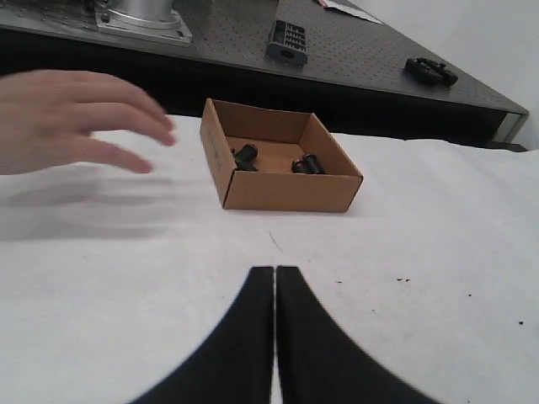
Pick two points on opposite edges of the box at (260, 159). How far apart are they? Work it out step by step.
Actual size ~ 17.6 cm
Opposite edges: (205, 152), (360, 174)
Size in the image = sqrt((360 - 205)**2 + (174 - 152)**2) = 157 px
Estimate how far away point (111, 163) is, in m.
0.320
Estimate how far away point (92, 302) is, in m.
0.292
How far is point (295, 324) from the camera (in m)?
0.085
